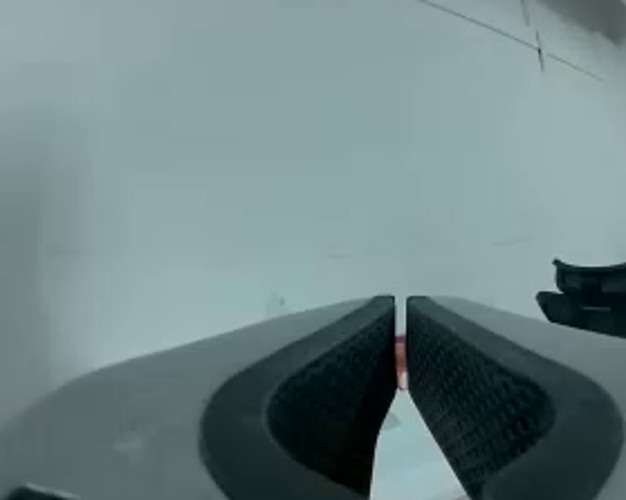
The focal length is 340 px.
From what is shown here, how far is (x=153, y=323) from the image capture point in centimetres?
94.8

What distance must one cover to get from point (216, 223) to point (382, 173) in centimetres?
55.8

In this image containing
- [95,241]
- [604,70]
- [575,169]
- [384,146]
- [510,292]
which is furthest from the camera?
[604,70]

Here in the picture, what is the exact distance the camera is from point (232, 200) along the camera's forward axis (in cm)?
98.5

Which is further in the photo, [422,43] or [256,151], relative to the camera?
[422,43]

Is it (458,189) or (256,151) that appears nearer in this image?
(256,151)

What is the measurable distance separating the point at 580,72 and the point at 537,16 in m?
0.504

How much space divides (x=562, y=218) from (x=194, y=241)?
1666mm

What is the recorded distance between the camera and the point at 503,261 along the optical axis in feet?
4.356

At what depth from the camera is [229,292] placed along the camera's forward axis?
1004 mm

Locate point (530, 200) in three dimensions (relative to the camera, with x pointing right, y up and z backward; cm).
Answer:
(100.6, 17.8, -137.6)

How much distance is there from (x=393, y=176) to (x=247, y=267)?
567 millimetres

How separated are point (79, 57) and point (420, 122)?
1159 mm

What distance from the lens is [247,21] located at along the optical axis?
936 mm

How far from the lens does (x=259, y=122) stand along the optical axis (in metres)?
0.987

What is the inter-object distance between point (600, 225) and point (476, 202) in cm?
108.0

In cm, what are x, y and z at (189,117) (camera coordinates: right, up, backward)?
(-36.8, 35.7, -92.5)

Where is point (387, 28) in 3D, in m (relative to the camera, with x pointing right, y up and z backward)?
(0.264, 0.848, -1.091)

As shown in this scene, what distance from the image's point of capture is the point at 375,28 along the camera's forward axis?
1076 mm

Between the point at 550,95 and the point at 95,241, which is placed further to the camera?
the point at 550,95

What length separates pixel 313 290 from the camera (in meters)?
1.077

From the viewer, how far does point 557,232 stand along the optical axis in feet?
4.776

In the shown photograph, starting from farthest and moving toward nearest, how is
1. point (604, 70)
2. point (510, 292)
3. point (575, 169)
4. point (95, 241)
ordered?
point (604, 70), point (575, 169), point (510, 292), point (95, 241)
